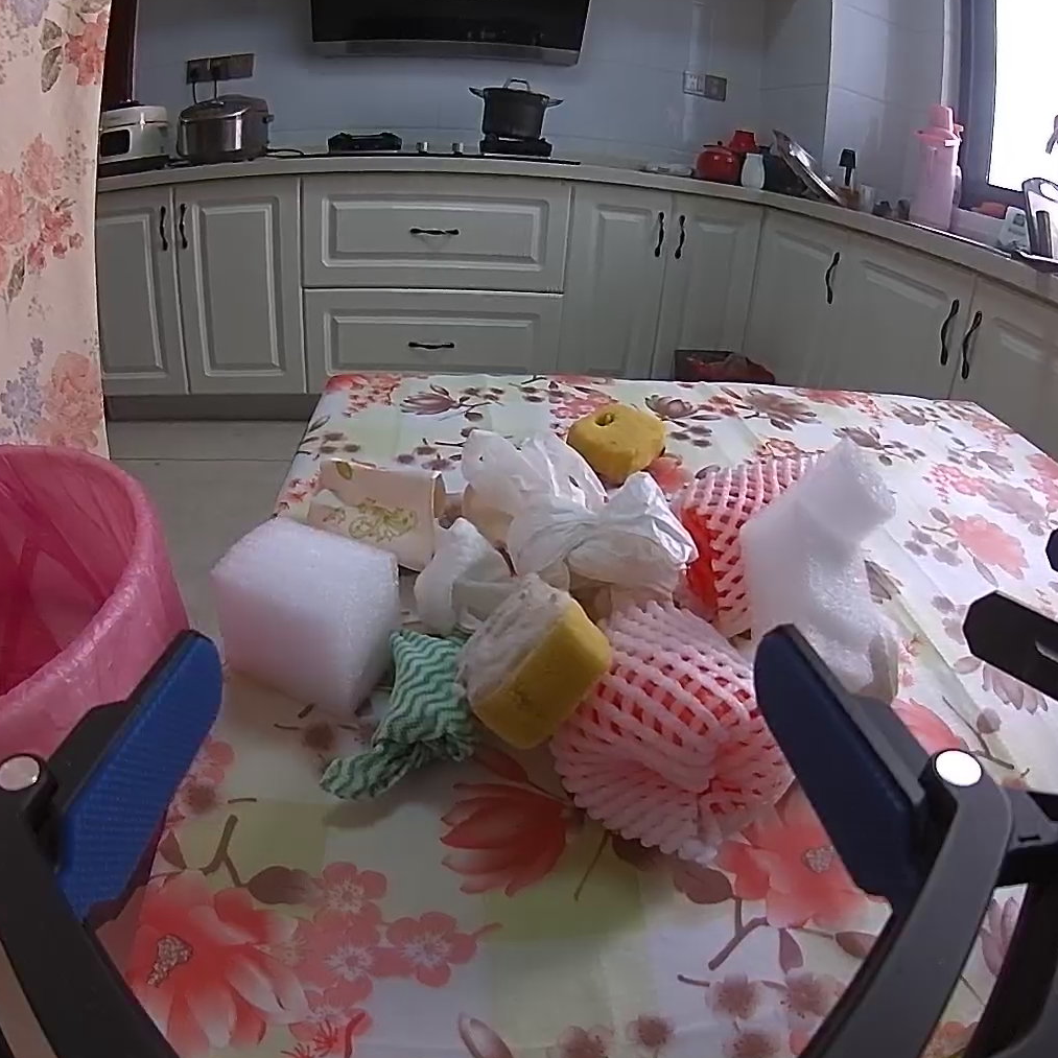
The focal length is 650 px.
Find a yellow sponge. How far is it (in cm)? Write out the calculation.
Pixel: (535, 656)
Opposite edges: (481, 720), (581, 607)
Apparent span = sqrt((581 - 481)**2 + (720 - 607)**2) = 151 px
Physical span ~ 5.0 cm
Depth = focal length * physical span / apparent span = 650 * 5.0 / 151 = 21.5 cm
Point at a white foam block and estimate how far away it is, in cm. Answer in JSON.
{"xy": [303, 600], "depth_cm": 24.1}
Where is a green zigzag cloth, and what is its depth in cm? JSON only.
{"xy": [425, 727], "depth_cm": 22.1}
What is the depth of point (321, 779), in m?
0.230
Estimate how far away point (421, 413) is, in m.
0.541
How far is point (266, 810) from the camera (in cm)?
21.3
